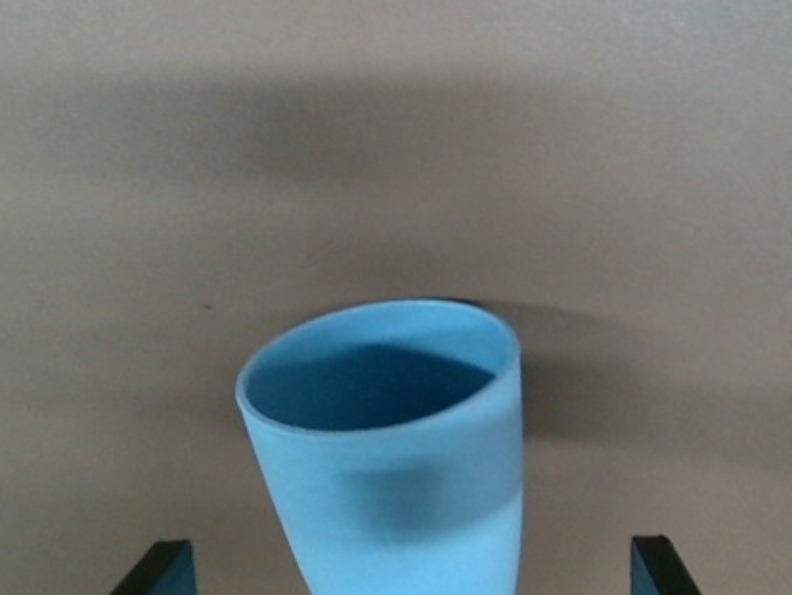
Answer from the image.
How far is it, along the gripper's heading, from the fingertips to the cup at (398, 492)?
around 1.3 in
